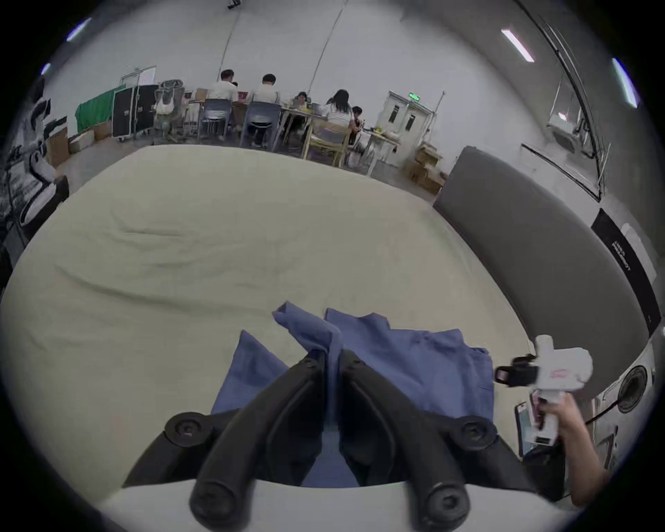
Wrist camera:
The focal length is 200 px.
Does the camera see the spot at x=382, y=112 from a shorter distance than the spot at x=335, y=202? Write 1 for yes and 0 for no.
0
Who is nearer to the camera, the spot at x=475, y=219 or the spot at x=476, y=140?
Going with the spot at x=475, y=219.
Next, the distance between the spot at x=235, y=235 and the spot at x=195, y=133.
approx 441.6 centimetres
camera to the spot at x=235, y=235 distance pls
42.4 centimetres.
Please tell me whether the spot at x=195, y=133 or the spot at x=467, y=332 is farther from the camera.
The spot at x=195, y=133, by depth.
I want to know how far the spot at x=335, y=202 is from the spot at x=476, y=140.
About 809.9 centimetres.
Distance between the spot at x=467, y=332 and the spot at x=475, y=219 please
Estimated: 77.6 centimetres.
